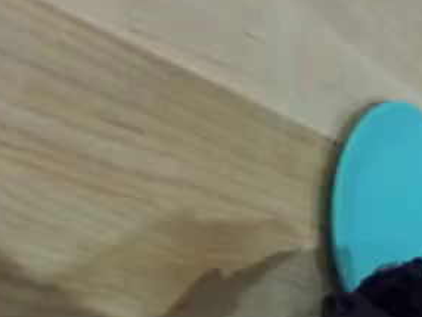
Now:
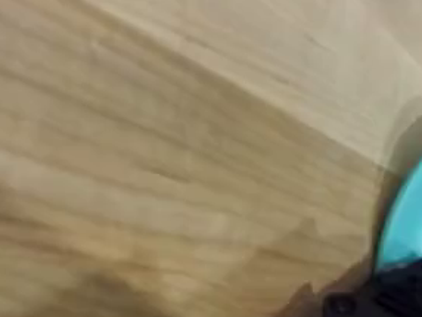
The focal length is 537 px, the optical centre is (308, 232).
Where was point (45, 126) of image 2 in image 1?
[29, 86]
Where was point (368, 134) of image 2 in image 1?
[313, 111]
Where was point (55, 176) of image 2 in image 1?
[37, 119]
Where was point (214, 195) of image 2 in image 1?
[164, 145]
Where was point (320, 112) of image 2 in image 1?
[262, 90]
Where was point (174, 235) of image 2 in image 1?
[131, 170]
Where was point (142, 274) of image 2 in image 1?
[106, 195]
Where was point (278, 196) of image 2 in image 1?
[224, 152]
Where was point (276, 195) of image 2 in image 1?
[222, 151]
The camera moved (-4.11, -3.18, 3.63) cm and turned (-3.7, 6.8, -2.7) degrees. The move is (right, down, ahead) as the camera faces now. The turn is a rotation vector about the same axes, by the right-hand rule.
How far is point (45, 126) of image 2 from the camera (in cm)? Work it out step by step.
Match in image 1: (29, 86)
Lens distortion: small
Without the rotation = (29, 86) rotated by (3.7, -6.8, 2.7) degrees = (-56, 20)
Parallax in y = 20 - 126 = -106 px
Pixels from centre = 20 - 232 = -212 px
Depth = (focal length × move down - pixels from centre × move ahead) / parallax = (537 × (-3.18) - (-212) × 3.63) / (-106) = (-1707.66 - (-769.56)) / (-106) = -938.1 / (-106) = 8.8 cm
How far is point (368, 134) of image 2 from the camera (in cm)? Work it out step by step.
Match in image 1: (313, 111)
Lens distortion: small
Without the rotation = (313, 111) rotated by (3.7, -6.8, 2.7) degrees = (255, 72)
Parallax in x = 255 - 368 = -113 px
Pixels from centre = 255 - 308 = -53 px
Depth = (focal length × move right - pixels from centre × move ahead) / parallax = (537 × (-4.11) - (-53) × 3.63) / (-113) = (-2207.07 - (-192.39)) / (-113) = -2014.68 / (-113) = 17.8 cm
